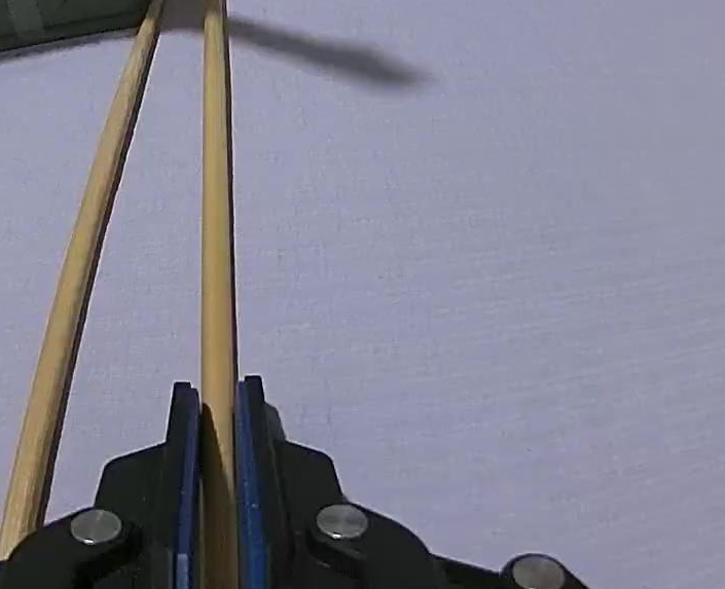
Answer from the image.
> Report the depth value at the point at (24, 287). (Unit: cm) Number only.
15.0
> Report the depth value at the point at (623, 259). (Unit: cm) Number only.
16.6
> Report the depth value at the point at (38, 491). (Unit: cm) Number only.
11.7
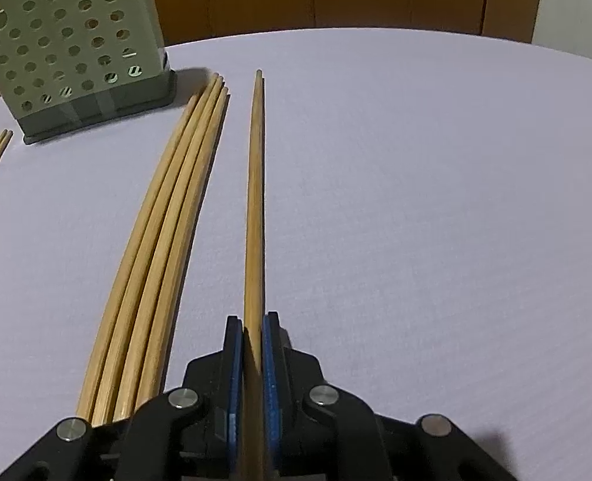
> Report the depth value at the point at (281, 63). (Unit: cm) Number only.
27.3
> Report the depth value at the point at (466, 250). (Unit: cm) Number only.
15.6
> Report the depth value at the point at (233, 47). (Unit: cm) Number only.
30.0
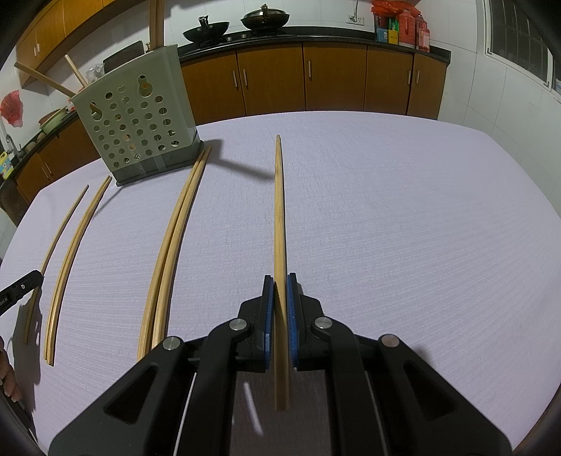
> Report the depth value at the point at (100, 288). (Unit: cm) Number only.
13.7
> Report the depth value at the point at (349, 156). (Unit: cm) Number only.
22.5
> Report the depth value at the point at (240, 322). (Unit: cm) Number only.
7.8
